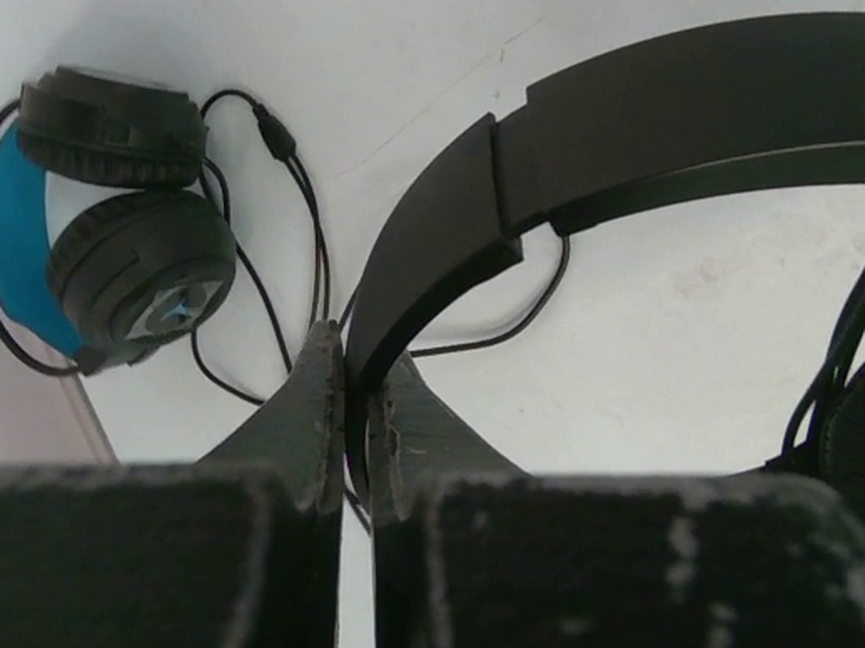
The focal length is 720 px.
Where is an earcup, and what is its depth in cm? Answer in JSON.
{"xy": [104, 167], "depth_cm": 36.4}
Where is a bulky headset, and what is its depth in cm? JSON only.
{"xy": [807, 99], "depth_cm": 7.5}
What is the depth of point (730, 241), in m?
0.322
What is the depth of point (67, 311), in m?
0.375
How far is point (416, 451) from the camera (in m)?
0.082
